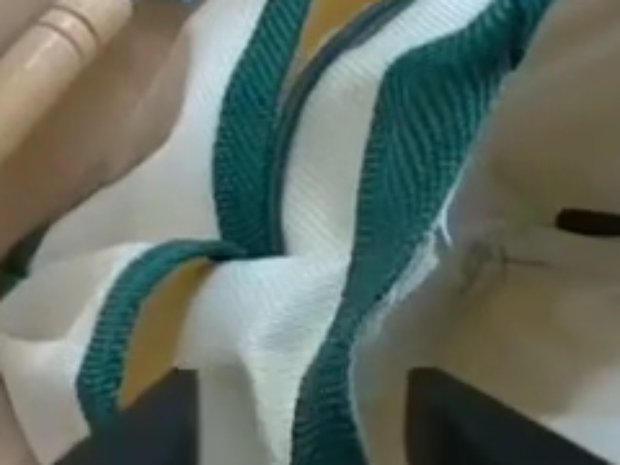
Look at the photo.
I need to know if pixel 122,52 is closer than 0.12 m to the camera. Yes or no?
No
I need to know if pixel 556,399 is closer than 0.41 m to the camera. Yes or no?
Yes
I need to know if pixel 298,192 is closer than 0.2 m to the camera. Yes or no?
Yes
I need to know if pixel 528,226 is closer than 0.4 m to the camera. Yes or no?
Yes
